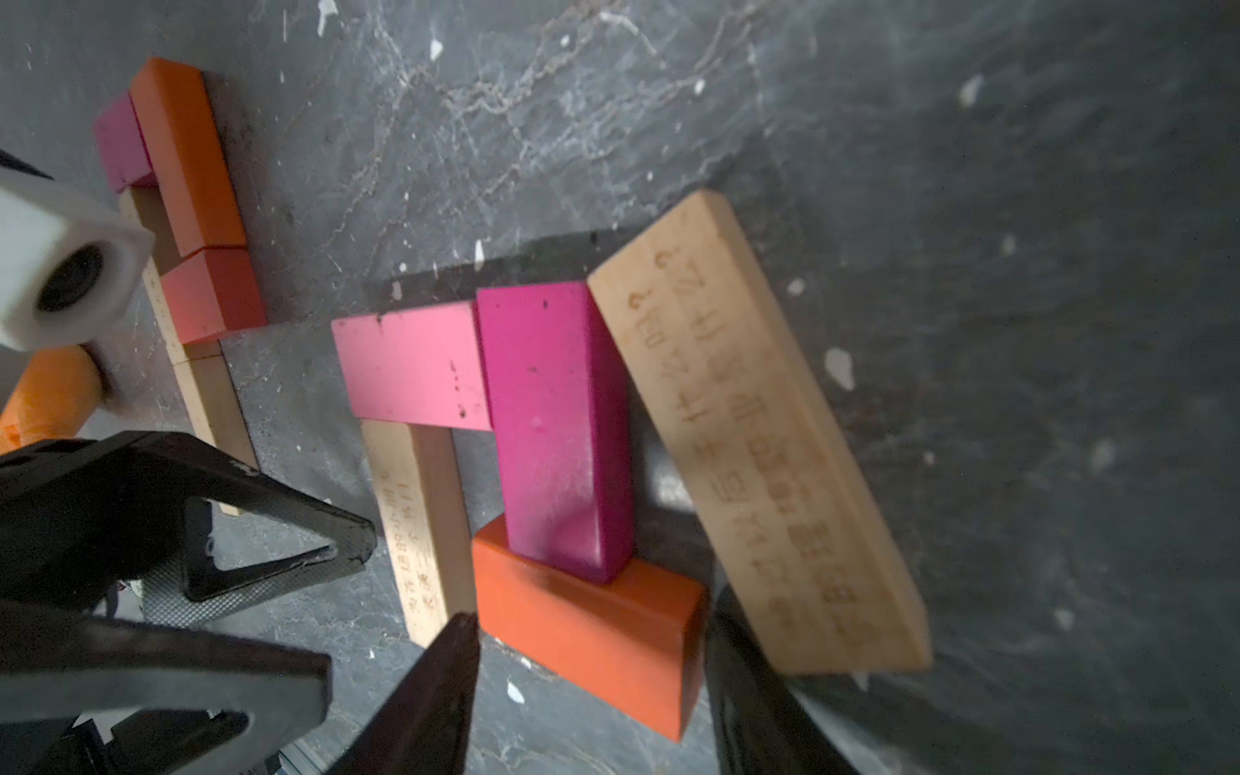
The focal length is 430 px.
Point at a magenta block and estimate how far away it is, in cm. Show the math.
Position in the image: (557, 378)
Edge pixels: (545, 285), (579, 576)
Apparent size = sqrt((579 - 545)**2 + (576 - 285)**2) = 293 px
Actual size ~ 6.0 cm
Distance = focal length * actual size / apparent size = 430 * 6.0 / 293 = 8.8 cm
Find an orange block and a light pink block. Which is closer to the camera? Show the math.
Orange block: at (170, 90), depth ~ 15.5 cm
Light pink block: at (411, 361), depth ~ 11.2 cm
Depths: 11.2 < 15.5
Closer to the camera: light pink block
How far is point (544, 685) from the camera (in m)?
0.139
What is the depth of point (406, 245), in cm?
12.5
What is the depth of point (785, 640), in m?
0.075
